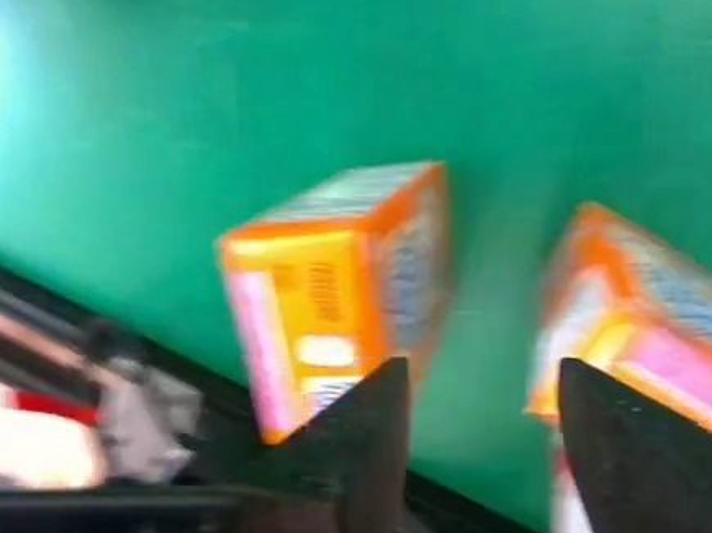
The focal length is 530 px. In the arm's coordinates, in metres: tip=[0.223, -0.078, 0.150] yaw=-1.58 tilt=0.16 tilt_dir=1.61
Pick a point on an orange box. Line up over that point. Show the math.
Orange box: at (336, 265)
Going straight down, the gripper lands at: (512, 213)
Offset right in the image ≈ -0.042 m
Offset up in the image ≈ 0.013 m, ignoring height (the point only appears below the landing spot because of the viewpoint)
Image right, in the arm's axes = (cos(yaw), sin(yaw)) = (cos(-1.58), sin(-1.58)) = (-0.009, -1.000)
Image up, in the arm's axes = (-sin(yaw), cos(yaw)) = (1.000, -0.009)
Move = offset right * image right + offset up * image up = -0.042 * (-0.009, -1.000) + 0.013 * (1.000, -0.009) = (0.013, 0.042) m
Goal = tip + move = (0.223, -0.078) + (0.013, 0.042) = (0.236, -0.036) m
Length of the move = sqrt(0.013^2 + 0.042^2) = 0.044 m
Lined up already (within 0.02 m)? 0.044 >= 0.02, so no
